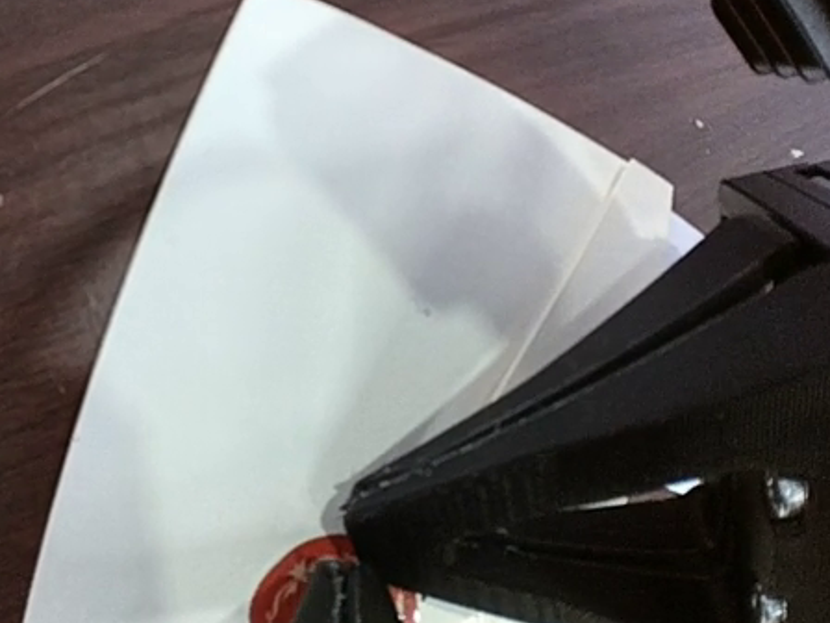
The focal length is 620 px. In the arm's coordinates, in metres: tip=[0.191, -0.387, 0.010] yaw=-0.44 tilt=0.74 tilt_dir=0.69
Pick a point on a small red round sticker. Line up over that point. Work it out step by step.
Small red round sticker: at (278, 597)
Where the gripper would land: (337, 581)
Offset right in the picture ≈ -0.011 m
Offset up in the picture ≈ -0.002 m
Picture right, in the arm's axes = (cos(yaw), sin(yaw)) = (cos(-0.44), sin(-0.44)) = (0.905, -0.426)
Picture up, in the arm's axes = (-sin(yaw), cos(yaw)) = (0.426, 0.905)
Move = offset right * picture right + offset up * picture up = -0.011 * (0.905, -0.426) + (-0.002) * (0.426, 0.905) = (-0.011, 0.003) m
Target = tip + move = (0.191, -0.387) + (-0.011, 0.003) = (0.180, -0.384) m
Length of the move = sqrt((-0.011)^2 + 0.003^2) = 0.011 m
Lined up before the move (within 0.02 m)? 0.011 < 0.02, so yes
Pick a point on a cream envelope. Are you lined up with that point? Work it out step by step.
Cream envelope: at (377, 236)
Where the gripper would land: (337, 581)
Offset right in the picture ≈ 0.006 m
Offset up in the picture ≈ 0.062 m
Picture right, in the arm's axes = (cos(yaw), sin(yaw)) = (cos(-0.44), sin(-0.44)) = (0.905, -0.426)
Picture up, in the arm's axes = (-sin(yaw), cos(yaw)) = (0.426, 0.905)
Move = offset right * picture right + offset up * picture up = 0.006 * (0.905, -0.426) + 0.062 * (0.426, 0.905) = (0.032, 0.054) m
Target = tip + move = (0.191, -0.387) + (0.032, 0.054) = (0.223, -0.333) m
Length of the move = sqrt(0.032^2 + 0.054^2) = 0.063 m
Lined up (within 0.02 m)? 0.063 >= 0.02, so no
